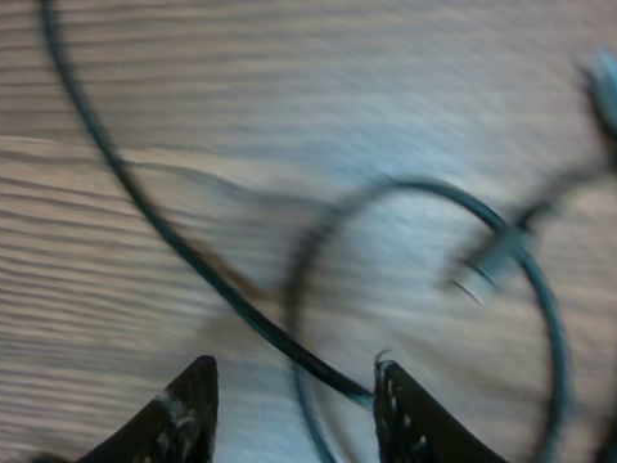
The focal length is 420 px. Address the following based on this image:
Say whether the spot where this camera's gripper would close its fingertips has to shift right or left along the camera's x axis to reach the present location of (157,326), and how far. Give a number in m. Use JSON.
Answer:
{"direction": "left", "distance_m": 0.052}

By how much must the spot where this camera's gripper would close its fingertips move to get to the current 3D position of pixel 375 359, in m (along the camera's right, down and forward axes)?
(0.026, 0.011, 0.052)

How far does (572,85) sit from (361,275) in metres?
0.102

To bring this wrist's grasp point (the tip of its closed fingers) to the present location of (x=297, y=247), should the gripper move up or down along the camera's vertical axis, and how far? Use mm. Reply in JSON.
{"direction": "up", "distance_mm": 28}

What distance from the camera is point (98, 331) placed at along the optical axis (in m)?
0.149

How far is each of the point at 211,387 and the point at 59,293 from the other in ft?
0.306

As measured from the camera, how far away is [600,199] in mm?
148

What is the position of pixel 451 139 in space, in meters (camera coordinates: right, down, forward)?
(0.051, -0.033, 0.149)

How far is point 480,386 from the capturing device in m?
0.147

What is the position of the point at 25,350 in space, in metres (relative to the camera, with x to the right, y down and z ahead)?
(-0.103, 0.043, 0.149)

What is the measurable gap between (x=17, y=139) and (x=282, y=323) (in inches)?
4.69

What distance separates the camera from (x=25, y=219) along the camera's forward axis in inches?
5.93

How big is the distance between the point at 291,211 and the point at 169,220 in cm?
4.4

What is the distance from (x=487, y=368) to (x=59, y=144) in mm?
174

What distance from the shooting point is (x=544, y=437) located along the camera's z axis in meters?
0.146

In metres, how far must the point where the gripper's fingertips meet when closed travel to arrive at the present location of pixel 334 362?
0.055

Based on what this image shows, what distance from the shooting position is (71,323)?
0.149 m

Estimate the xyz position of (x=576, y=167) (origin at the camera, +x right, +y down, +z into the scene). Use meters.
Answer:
(0.095, -0.023, 0.149)

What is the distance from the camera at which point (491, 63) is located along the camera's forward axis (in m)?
0.150

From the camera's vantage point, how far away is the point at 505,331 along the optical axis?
14.7cm

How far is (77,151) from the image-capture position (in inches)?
5.95
